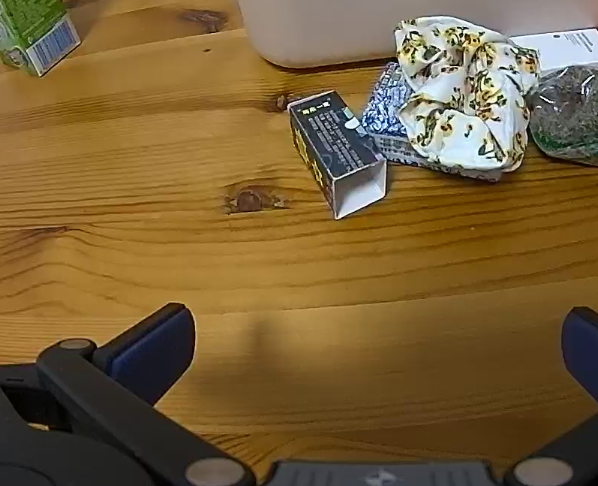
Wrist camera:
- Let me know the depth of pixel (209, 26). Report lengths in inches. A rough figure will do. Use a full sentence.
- The range from the camera to pixel (209, 26) is 13 in.
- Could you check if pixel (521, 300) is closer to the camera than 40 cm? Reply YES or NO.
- YES.
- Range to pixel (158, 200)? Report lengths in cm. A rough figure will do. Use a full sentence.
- The camera sees pixel (158, 200) at a depth of 25 cm.
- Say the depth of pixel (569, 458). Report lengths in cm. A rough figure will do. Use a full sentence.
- Pixel (569, 458) sits 6 cm from the camera.
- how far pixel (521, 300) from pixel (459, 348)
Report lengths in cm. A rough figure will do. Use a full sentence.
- The vector from pixel (521, 300) to pixel (459, 348) has a length of 3 cm.
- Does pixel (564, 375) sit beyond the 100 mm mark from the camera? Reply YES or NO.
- YES.
